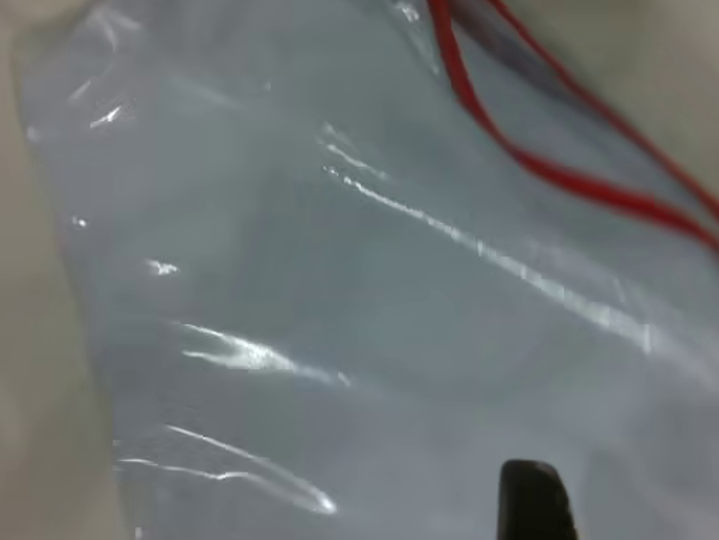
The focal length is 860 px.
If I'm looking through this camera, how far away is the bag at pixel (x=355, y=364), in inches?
11.5 inches
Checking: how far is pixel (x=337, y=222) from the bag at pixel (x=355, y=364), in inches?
2.0 inches
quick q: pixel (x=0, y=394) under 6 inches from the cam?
No
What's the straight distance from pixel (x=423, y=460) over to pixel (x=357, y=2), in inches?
6.6 inches
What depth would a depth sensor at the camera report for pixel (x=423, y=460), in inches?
10.9 inches
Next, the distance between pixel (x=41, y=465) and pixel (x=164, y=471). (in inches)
2.0 inches
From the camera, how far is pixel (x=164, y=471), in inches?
12.0 inches
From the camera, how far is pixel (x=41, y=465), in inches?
12.6 inches
